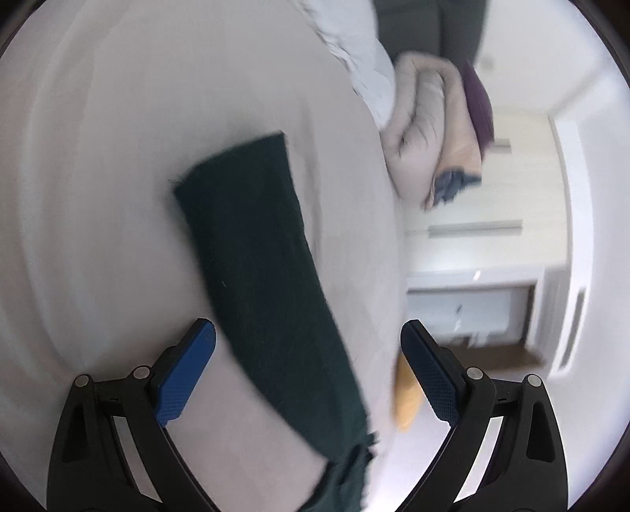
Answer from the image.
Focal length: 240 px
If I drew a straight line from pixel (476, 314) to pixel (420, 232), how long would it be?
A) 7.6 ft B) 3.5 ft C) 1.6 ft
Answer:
A)
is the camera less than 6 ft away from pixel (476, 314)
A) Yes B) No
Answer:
B)
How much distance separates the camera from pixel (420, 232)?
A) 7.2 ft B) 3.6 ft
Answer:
A)
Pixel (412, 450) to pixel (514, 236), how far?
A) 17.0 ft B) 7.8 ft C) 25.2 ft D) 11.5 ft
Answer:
B)
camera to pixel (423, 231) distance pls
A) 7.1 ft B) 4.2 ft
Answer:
A)
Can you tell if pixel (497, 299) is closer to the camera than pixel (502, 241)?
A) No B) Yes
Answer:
A)
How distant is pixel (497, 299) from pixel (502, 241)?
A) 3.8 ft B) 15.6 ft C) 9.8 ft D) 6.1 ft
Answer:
D)
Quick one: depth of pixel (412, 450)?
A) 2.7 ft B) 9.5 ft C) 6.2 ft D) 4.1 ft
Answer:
C)
